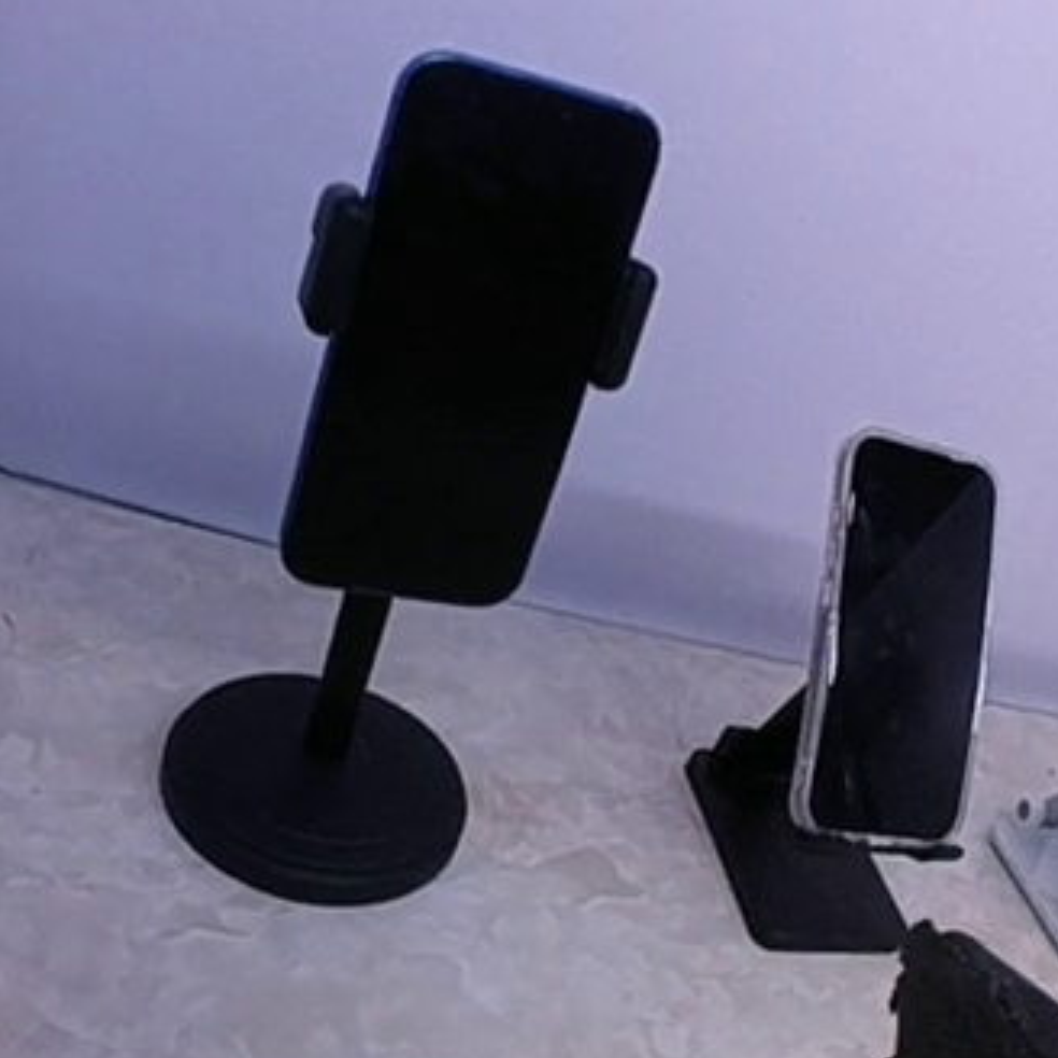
Measure the width of the dark phone near (511, 182) from the image.

Around 2.6 inches.

What's the range from the camera to the stand near (811, 891)?

Around 16.0 inches.

Please report the distance between the lens and the dark phone near (511, 182).

Around 10.8 inches.

How long do you think the dark phone near (511, 182) is?

Around 5.7 inches.

